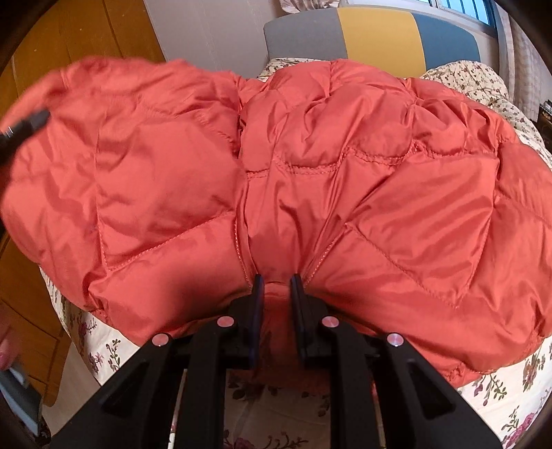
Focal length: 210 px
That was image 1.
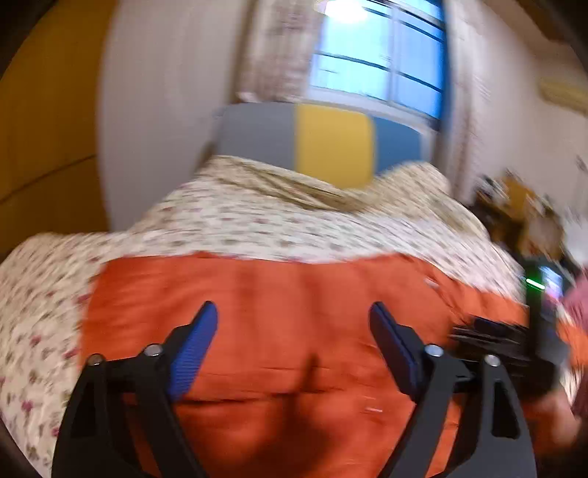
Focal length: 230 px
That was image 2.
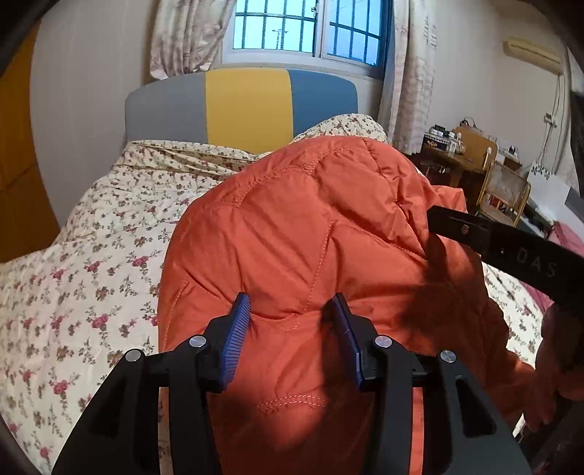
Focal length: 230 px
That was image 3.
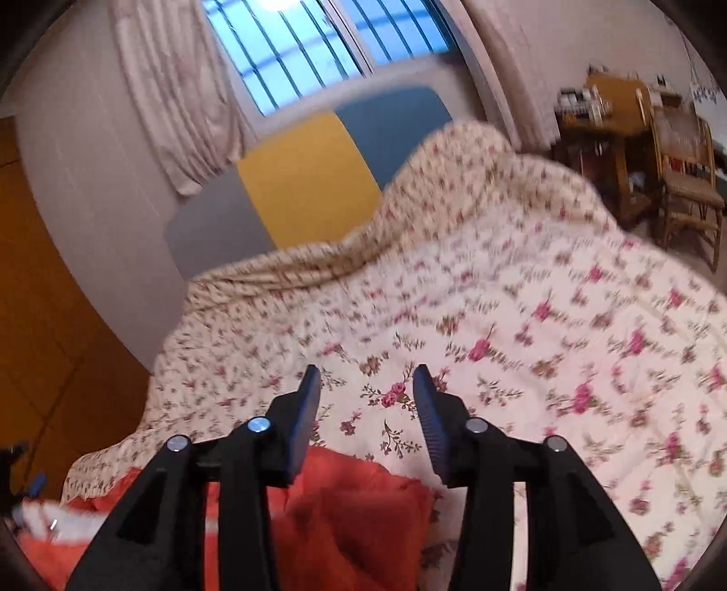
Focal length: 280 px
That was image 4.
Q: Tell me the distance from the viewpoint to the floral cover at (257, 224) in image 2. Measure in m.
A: I'd estimate 0.625 metres.
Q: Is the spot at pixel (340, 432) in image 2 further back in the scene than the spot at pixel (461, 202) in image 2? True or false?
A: false
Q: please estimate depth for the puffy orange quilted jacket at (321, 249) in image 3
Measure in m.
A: Somewhere near 0.130 metres.
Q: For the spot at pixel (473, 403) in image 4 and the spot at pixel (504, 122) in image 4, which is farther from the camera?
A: The spot at pixel (504, 122) in image 4 lies farther out.
